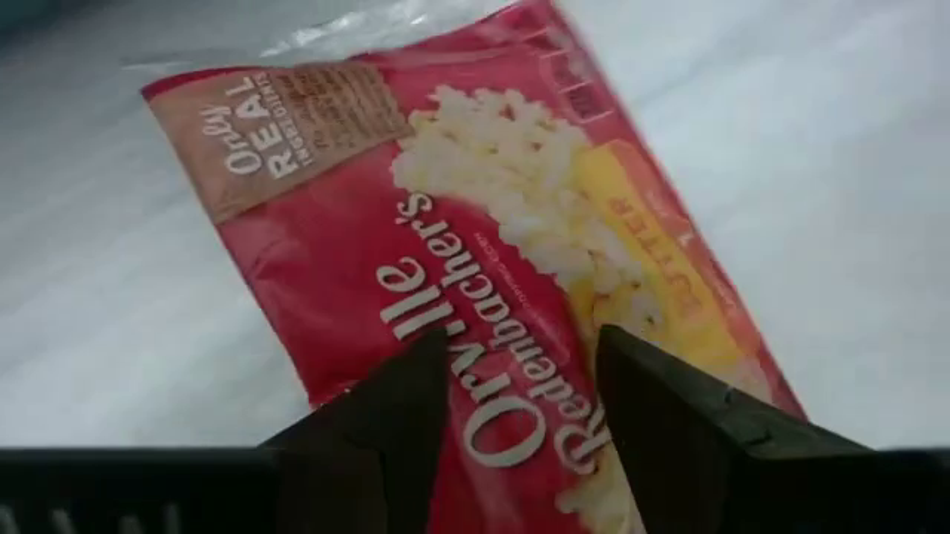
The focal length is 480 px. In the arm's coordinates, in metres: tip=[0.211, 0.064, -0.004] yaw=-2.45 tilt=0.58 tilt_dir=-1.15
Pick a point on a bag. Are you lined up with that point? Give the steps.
Bag: pixel (511, 401)
Spot straight below the gripper: (523, 355)
Gap right in the picture ≈ -0.005 m
Gap up in the picture ≈ -0.010 m
Picture right, in the arm's axes = (cos(yaw), sin(yaw)) = (cos(-2.45), sin(-2.45)) = (-0.770, -0.638)
Picture up, in the arm's axes = (-sin(yaw), cos(yaw)) = (0.638, -0.770)
Move = gap right * picture right + gap up * picture up = -0.005 * (-0.770, -0.638) + (-0.010) * (0.638, -0.770) = (-0.003, 0.011) m
Goal = tip + move = (0.211, 0.064) + (-0.003, 0.011) = (0.208, 0.075) m
Distance to move = sqrt((-0.003)^2 + 0.011^2) = 0.011 m
Lined up (within 0.02 m)? 0.011 < 0.02, so yes
